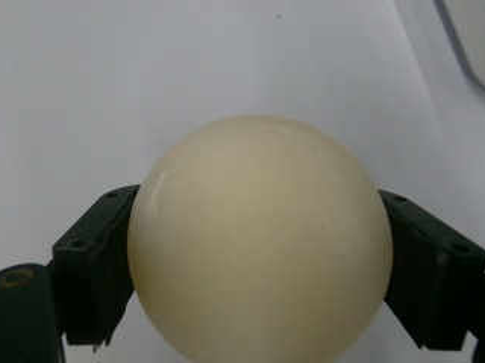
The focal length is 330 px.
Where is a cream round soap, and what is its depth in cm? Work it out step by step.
Location: (261, 239)
Endpoints: (129, 238), (390, 238)
Apparent size = 390 - 129 = 261 px
True size ≈ 6.2 cm
Depth = focal length × true size / apparent size = 330 × 6.2 / 261 = 7.8 cm
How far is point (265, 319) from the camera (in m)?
0.072
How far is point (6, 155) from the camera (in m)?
0.145
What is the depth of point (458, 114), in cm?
13.7
